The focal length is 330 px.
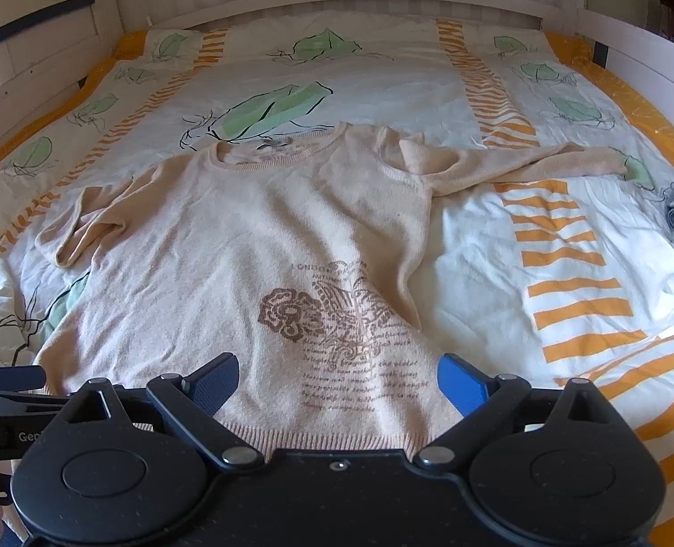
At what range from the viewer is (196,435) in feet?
0.200

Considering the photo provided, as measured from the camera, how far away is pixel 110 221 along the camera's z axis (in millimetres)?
344

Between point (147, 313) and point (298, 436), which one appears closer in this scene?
point (298, 436)

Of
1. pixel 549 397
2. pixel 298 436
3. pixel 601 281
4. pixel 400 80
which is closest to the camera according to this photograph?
pixel 549 397

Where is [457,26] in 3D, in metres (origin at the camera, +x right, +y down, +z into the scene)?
(0.418, -0.871, 0.882)

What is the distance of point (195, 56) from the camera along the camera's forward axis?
950mm

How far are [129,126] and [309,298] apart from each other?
750mm

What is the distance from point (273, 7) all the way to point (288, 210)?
1.148m

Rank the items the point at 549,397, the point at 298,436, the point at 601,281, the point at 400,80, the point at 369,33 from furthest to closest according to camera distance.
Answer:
1. the point at 369,33
2. the point at 400,80
3. the point at 601,281
4. the point at 298,436
5. the point at 549,397

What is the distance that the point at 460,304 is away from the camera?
24.2 centimetres

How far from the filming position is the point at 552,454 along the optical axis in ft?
0.160

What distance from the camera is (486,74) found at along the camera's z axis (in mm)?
653

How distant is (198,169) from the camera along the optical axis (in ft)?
1.404

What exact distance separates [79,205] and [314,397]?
0.447 meters

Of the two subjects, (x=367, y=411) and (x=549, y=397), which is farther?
(x=367, y=411)

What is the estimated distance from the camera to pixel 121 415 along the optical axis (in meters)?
0.063

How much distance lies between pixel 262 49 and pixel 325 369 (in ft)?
3.729

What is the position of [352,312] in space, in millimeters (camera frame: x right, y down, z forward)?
(11, 28, 240)

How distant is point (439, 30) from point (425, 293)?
43.37 inches

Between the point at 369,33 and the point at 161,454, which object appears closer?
the point at 161,454

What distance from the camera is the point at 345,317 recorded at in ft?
0.785

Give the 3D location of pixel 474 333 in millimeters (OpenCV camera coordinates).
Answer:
(99, 43, 225)

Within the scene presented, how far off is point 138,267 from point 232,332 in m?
0.151
